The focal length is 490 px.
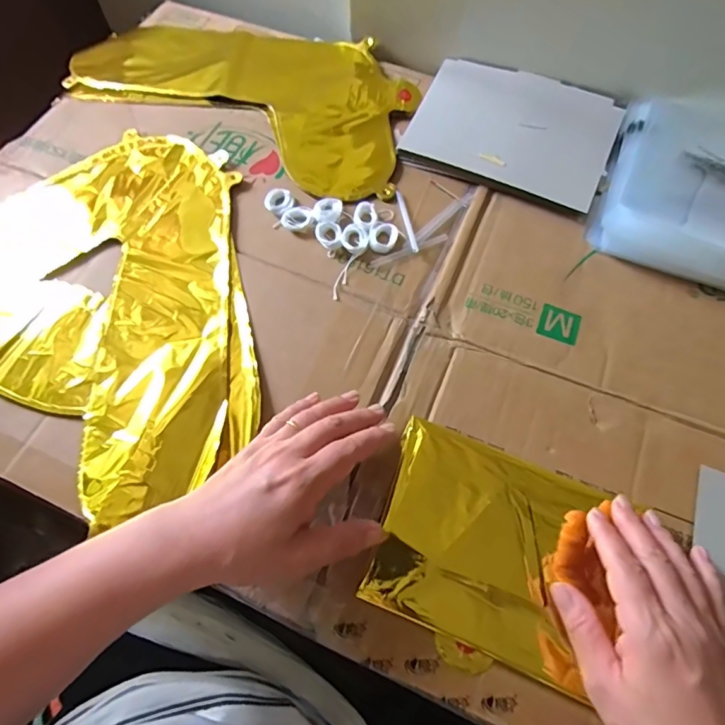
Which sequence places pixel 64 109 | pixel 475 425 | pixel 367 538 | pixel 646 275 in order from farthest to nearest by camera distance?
pixel 64 109 > pixel 646 275 > pixel 475 425 > pixel 367 538

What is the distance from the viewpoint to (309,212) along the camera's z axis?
463mm

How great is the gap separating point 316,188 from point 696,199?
0.373 metres

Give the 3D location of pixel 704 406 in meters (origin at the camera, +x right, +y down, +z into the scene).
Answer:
(0.273, 0.035, 0.387)

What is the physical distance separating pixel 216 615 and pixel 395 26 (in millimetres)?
697

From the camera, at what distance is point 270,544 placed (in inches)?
10.92

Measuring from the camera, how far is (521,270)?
0.446m

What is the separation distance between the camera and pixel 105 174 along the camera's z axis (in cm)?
49.9

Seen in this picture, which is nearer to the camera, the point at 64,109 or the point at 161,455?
the point at 161,455

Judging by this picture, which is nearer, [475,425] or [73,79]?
[475,425]

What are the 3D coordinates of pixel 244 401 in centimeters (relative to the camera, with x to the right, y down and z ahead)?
(-9.2, 3.1, 38.0)

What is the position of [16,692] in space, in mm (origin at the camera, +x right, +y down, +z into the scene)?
(-183, 175, 257)

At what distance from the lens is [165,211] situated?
47.4 centimetres

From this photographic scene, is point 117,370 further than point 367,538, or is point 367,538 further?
point 117,370

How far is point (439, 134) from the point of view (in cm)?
51.5

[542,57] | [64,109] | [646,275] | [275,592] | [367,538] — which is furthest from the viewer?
[542,57]

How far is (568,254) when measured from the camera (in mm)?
456

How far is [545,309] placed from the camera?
0.426 m

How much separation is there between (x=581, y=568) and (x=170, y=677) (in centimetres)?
35.7

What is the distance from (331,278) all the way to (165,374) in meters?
0.164

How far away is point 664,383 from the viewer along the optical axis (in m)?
0.397

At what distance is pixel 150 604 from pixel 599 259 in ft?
1.485

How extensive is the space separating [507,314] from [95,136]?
0.469 metres
